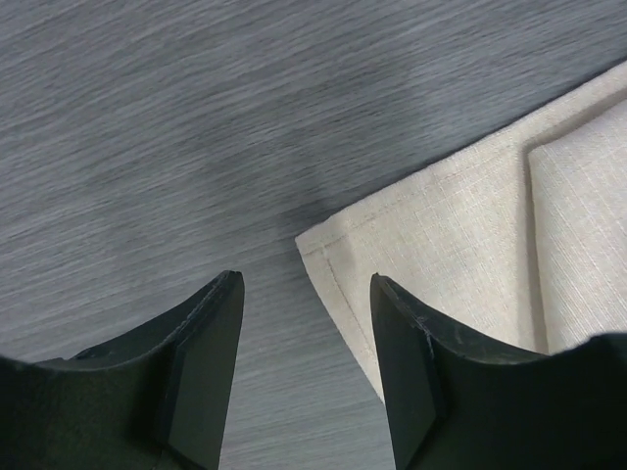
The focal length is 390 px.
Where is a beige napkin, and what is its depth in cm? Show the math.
Position in the image: (449, 230)
Opposite edges: (458, 152), (544, 316)
Size in the image = √((544 - 458)² + (316 - 152)²) = 185 px
Actual size ≈ 8.8 cm
Depth = focal length × actual size / size in the image = 390 × 8.8 / 185 = 18.6 cm
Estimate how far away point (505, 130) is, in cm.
16.5
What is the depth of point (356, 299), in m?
0.187
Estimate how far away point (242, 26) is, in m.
0.170
